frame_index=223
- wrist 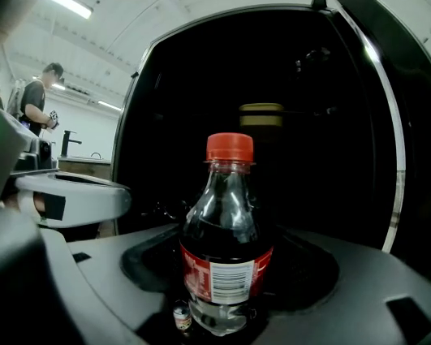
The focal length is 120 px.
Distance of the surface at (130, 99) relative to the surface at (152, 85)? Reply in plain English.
Roughly 0.060 metres.

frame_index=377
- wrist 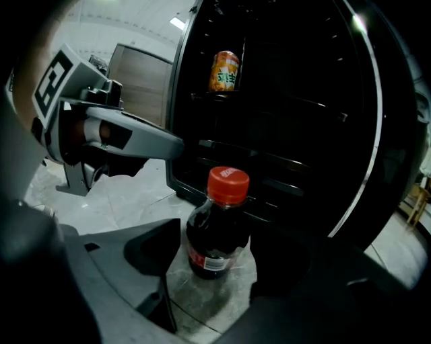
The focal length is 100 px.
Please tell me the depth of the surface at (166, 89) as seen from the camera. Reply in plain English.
It's roughly 0.649 metres from the lens.

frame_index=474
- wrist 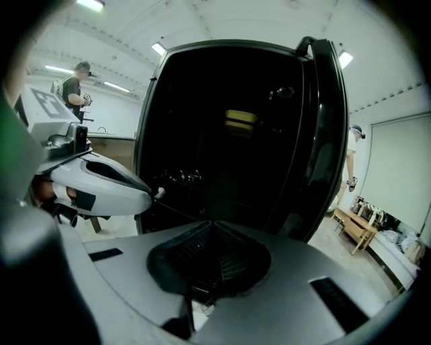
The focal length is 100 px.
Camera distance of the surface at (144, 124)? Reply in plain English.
0.211 metres or so.

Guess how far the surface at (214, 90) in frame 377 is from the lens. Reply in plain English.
It's 0.199 metres away.

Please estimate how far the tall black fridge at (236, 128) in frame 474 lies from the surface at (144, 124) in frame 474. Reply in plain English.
Roughly 0.275 metres in a straight line.

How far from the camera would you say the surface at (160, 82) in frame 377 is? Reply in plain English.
Somewhere near 0.583 metres.

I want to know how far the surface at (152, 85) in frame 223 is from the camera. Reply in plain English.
0.212 metres.

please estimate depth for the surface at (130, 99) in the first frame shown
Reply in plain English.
It's 0.184 metres away.

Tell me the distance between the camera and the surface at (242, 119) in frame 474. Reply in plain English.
Maybe 0.291 metres.

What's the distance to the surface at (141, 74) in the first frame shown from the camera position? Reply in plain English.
Approximately 0.183 metres.

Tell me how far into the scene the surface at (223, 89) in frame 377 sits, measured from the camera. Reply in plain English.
0.193 metres or so.

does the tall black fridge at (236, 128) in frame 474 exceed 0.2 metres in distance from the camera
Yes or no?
Yes

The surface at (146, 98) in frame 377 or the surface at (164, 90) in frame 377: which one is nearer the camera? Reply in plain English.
Should be the surface at (146, 98) in frame 377.

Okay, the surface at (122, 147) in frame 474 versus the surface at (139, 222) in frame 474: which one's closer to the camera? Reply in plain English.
The nearer one is the surface at (139, 222) in frame 474.

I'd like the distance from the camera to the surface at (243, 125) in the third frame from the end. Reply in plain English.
0.255 metres.

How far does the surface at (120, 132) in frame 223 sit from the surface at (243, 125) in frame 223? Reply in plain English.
Just about 0.244 metres.

